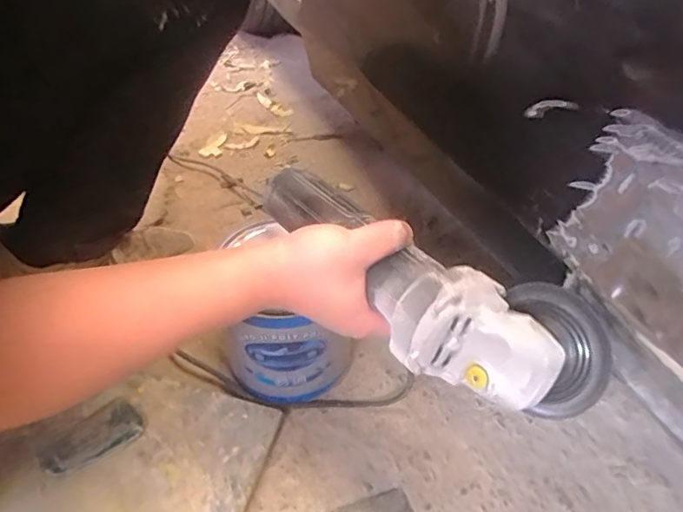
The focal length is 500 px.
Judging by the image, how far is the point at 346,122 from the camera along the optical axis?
1.151m

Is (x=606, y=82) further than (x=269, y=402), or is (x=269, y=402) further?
(x=269, y=402)

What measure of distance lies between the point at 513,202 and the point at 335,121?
858 mm

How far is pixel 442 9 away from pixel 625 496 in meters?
0.537

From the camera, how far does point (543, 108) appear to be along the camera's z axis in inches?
12.78

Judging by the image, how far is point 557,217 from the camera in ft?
1.101

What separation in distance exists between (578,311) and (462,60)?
204mm

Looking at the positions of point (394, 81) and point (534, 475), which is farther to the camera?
point (534, 475)

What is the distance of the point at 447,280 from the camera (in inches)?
12.19

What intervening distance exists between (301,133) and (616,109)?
0.905 m

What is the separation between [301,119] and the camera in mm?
1166

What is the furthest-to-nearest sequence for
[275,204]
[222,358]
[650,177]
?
1. [222,358]
2. [275,204]
3. [650,177]

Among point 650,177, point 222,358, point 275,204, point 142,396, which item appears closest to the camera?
point 650,177

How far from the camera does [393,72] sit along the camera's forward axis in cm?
46.9

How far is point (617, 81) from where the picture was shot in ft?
0.883

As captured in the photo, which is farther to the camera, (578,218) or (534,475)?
(534,475)

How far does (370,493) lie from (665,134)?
435 millimetres

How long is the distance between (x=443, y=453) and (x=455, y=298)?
12.74 inches

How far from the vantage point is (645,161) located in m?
0.272

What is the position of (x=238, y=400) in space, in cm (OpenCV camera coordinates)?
(-11.9, 16.7, 57.3)

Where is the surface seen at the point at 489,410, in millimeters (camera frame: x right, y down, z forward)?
(177, 184, 595)

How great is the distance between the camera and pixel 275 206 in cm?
43.5

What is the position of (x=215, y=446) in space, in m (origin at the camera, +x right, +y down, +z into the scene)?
(-0.135, 0.204, 0.531)
